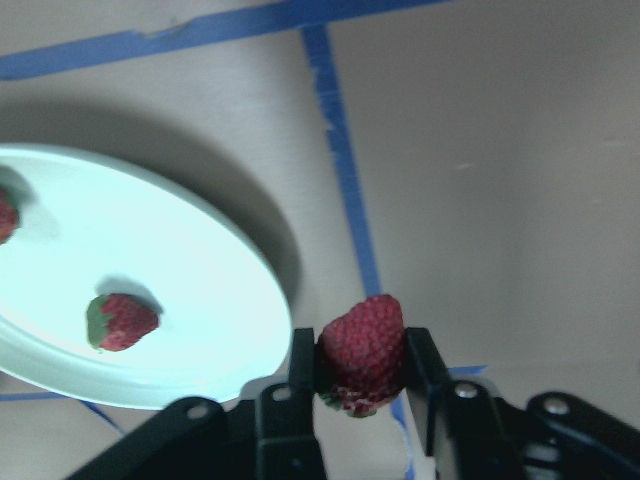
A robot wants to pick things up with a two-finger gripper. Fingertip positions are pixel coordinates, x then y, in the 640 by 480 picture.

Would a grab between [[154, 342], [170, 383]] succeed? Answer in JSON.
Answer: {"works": false, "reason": "misses"}

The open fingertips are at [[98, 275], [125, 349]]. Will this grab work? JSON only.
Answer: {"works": true}

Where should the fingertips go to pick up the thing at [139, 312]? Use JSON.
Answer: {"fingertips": [[70, 324], [174, 315]]}

